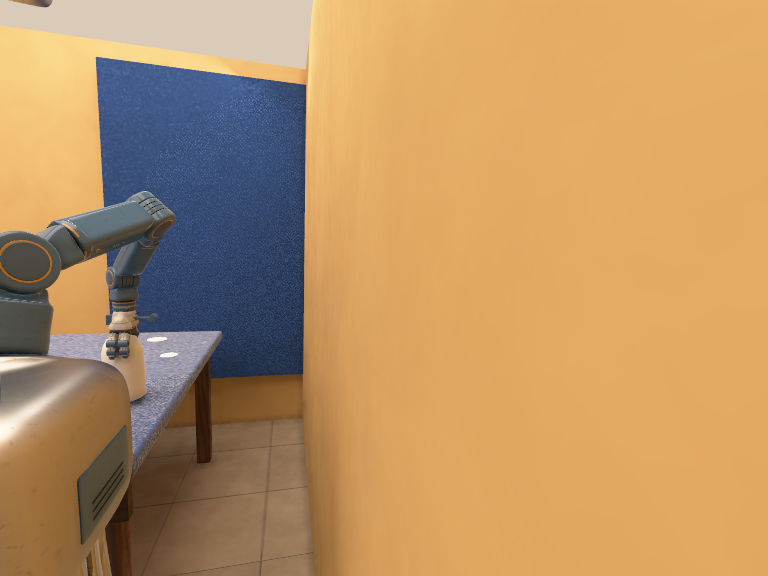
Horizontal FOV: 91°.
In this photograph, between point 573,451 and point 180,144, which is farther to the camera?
point 180,144

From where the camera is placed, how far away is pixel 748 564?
8.9 cm

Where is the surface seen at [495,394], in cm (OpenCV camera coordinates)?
(5.8, 5.5, 19.7)

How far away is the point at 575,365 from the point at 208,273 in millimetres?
2461

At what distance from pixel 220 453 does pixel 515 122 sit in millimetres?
2481

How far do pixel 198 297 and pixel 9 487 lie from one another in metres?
2.021

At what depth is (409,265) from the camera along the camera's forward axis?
337mm

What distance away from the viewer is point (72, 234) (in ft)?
2.455

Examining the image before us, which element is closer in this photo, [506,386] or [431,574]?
[506,386]

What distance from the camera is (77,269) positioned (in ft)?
7.270

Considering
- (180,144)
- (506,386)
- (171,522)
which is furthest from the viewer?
(180,144)

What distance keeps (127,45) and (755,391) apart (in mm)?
2905

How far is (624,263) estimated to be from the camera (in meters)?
0.122

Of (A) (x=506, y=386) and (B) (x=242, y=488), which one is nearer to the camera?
(A) (x=506, y=386)

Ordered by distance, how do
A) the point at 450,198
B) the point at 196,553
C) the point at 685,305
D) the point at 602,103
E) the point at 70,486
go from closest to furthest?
the point at 685,305 < the point at 602,103 < the point at 450,198 < the point at 70,486 < the point at 196,553

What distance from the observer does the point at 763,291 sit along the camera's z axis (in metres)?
0.086

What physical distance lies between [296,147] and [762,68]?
2.484 meters

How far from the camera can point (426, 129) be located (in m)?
0.297

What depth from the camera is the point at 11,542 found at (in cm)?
44.0

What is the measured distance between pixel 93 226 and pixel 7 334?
0.272 meters

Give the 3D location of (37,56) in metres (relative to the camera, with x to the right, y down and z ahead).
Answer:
(-1.865, -1.246, 2.042)

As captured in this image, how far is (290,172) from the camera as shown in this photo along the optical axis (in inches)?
92.77

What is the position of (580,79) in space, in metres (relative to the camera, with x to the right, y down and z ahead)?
(0.073, -0.077, 0.141)
